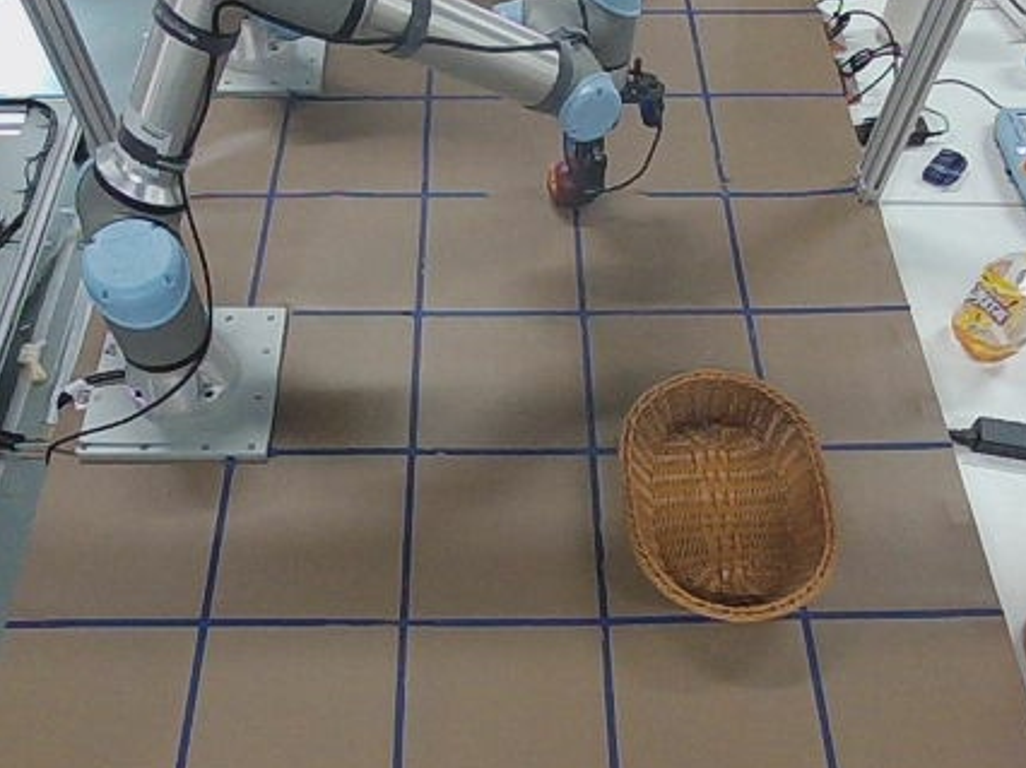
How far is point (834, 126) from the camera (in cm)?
149.6
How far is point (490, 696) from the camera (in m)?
1.018
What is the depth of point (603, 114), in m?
1.043
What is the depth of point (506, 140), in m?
1.478
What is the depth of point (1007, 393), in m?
1.310
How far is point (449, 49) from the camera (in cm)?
91.9
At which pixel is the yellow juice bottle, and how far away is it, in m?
(1000, 311), 1.273 m
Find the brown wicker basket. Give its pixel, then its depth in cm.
(730, 494), 111.9 cm
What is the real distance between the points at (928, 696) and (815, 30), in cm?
125.3
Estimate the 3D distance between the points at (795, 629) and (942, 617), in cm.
17.6
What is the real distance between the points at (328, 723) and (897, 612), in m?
0.679
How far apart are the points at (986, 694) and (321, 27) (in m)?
1.002
